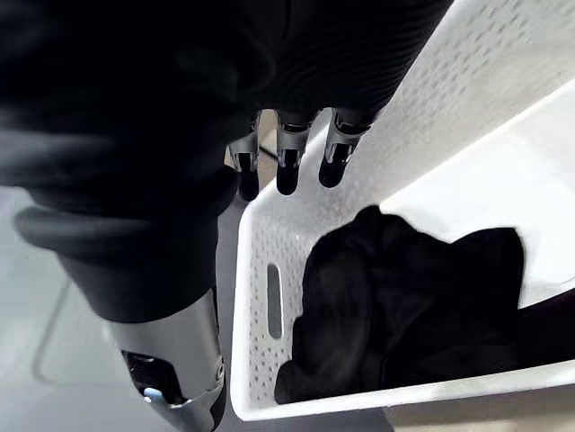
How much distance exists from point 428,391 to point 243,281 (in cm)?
22.5

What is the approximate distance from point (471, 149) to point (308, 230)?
21.7 cm

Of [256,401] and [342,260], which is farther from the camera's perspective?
[342,260]

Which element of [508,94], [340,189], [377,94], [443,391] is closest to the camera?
[377,94]

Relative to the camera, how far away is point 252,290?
0.341 meters

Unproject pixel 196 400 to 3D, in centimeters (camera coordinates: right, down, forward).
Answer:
(-2.2, 4.6, 7.3)

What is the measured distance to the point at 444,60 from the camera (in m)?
0.225

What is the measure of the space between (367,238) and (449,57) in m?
0.188

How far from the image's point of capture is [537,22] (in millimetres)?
192

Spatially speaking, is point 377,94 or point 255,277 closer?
point 377,94

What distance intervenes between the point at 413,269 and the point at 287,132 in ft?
0.679

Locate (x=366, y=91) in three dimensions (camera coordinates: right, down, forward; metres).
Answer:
(0.025, -0.039, 0.079)

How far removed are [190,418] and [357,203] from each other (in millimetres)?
321

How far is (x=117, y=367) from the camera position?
11.69 inches

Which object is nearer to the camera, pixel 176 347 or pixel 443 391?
pixel 176 347

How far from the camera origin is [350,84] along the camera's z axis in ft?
0.242

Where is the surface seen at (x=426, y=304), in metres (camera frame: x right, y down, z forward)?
(0.135, 0.071, 0.250)

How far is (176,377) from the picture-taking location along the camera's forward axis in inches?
2.66

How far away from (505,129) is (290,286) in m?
0.289

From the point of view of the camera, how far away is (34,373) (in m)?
0.255

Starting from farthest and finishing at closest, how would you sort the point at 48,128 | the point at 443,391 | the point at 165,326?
1. the point at 443,391
2. the point at 165,326
3. the point at 48,128

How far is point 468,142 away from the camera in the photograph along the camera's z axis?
28.3cm

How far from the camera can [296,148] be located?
0.163 metres
